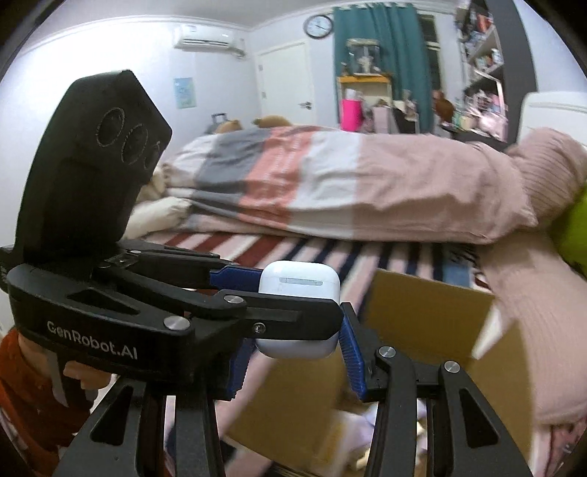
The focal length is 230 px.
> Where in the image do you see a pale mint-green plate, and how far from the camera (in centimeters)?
can't see any pale mint-green plate
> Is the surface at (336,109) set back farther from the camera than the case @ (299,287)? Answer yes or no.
yes
